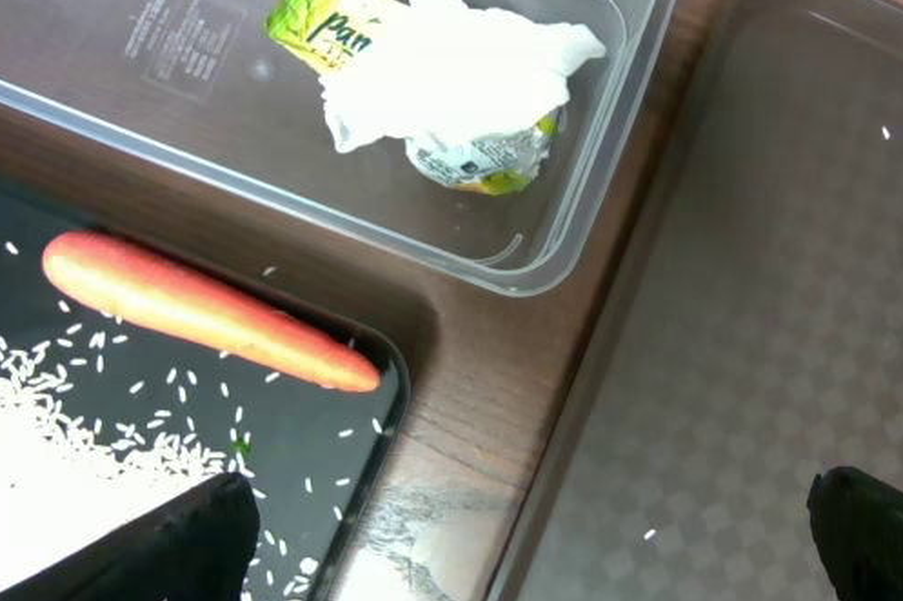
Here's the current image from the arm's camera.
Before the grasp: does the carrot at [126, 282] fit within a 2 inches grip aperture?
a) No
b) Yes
b
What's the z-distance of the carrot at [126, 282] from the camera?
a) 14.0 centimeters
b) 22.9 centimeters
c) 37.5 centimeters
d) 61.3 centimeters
b
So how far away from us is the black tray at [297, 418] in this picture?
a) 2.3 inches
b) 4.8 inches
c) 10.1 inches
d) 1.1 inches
c
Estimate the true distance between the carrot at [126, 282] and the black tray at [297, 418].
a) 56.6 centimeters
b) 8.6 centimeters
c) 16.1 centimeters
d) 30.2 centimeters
b
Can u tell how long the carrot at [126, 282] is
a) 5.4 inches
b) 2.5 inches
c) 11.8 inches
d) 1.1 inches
a
